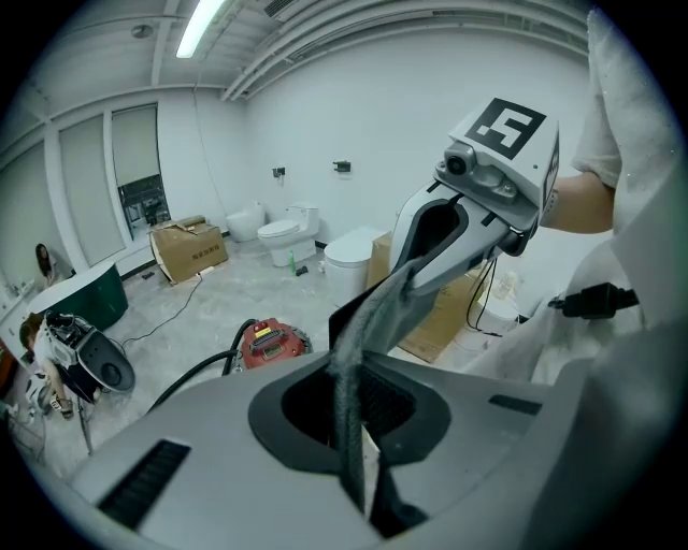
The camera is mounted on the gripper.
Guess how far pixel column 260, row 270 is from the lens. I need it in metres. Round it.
1.74
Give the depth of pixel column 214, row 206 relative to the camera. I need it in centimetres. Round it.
231
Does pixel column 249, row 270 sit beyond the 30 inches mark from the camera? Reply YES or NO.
YES
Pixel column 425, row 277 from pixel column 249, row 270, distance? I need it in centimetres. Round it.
197
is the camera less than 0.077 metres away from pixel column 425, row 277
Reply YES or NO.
NO
